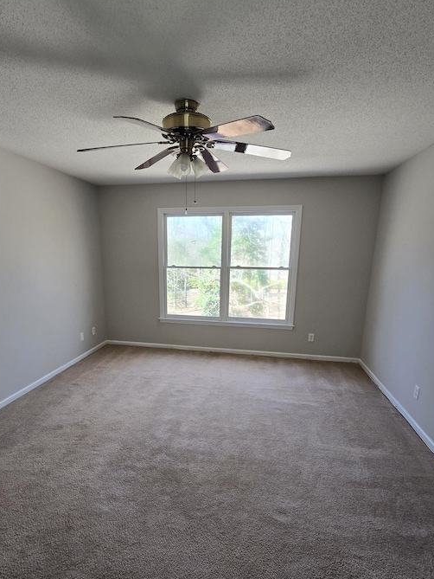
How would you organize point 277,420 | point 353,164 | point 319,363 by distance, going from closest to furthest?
point 277,420, point 353,164, point 319,363

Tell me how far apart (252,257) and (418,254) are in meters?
2.03

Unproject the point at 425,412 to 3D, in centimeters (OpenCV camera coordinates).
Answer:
(173, 104, 268)

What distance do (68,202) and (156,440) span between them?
3073mm

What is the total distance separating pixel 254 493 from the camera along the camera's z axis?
6.44ft

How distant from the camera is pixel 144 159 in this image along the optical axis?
326 centimetres

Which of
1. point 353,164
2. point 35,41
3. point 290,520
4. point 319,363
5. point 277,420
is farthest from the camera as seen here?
point 319,363

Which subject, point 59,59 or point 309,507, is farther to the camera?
point 309,507

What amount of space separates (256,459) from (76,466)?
1337mm

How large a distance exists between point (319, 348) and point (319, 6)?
3.89m

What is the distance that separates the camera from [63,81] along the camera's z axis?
1754 millimetres

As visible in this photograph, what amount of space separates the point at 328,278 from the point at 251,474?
9.70ft

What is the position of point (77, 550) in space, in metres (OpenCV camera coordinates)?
(-0.73, 1.37, 1.49)

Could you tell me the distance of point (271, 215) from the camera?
450 centimetres

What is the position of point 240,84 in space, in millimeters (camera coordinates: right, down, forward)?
(121, -1121, 1864)

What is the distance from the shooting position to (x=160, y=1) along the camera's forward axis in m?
1.24

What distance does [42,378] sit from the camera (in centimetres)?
345

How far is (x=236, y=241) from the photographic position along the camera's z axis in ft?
15.0

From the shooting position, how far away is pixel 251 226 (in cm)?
454

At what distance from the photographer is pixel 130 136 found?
260cm

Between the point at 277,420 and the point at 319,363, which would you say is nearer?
the point at 277,420

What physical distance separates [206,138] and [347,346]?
11.5 ft

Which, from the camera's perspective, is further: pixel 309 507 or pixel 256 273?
pixel 256 273
